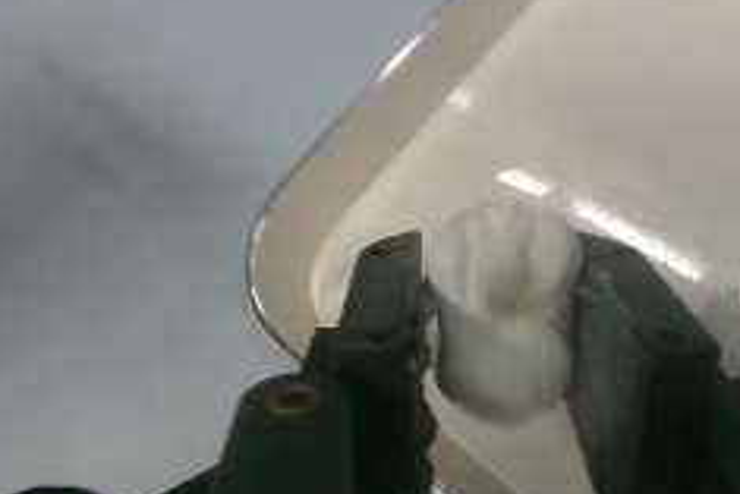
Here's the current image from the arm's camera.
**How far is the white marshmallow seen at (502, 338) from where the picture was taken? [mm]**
91

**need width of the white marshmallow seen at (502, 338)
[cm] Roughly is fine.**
2

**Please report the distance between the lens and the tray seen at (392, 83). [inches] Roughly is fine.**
7

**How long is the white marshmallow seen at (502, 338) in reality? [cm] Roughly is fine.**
3

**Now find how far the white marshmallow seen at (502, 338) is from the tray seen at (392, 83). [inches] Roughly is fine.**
4

